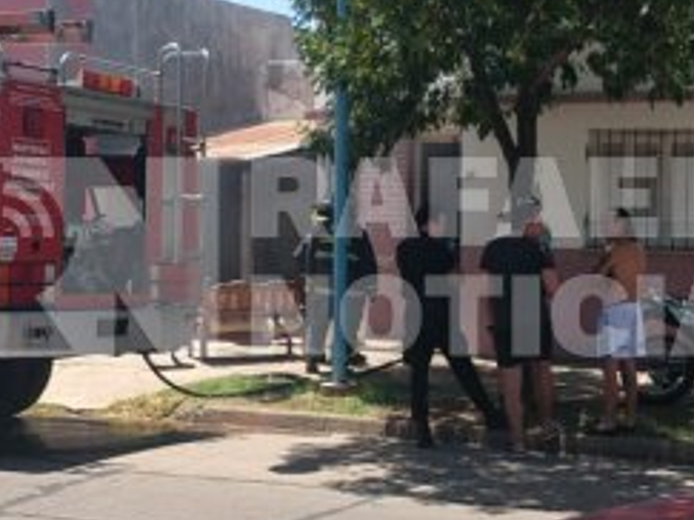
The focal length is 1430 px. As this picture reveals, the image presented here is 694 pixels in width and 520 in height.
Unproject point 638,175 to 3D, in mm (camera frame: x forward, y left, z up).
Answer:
(14699, -3001, 868)

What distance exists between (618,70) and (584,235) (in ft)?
13.0

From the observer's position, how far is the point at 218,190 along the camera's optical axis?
18623mm

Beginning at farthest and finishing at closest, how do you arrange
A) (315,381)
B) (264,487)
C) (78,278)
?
(315,381)
(78,278)
(264,487)

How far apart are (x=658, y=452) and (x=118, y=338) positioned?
412 centimetres

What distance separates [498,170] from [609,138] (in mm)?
1257

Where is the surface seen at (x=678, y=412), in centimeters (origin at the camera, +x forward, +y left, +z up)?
(1169, -272, -125)

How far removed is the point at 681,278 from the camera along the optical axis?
1443 centimetres

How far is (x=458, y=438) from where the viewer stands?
11.2m

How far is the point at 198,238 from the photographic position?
1176 cm

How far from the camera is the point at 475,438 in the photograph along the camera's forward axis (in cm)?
1114

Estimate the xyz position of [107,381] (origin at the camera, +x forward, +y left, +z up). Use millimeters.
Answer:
(13786, 2299, -1164)

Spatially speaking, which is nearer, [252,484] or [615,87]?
[252,484]

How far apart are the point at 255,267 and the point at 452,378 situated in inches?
231

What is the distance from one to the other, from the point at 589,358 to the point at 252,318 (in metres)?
3.75

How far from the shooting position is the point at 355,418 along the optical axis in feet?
37.7

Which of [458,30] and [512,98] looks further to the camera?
[512,98]

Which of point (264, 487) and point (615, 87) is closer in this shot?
point (264, 487)

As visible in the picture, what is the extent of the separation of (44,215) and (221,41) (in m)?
12.9

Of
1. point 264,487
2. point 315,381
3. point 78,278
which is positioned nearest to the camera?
point 264,487

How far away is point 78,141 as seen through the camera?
35.8ft

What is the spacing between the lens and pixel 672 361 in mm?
11856

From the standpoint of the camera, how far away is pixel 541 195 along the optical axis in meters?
14.8
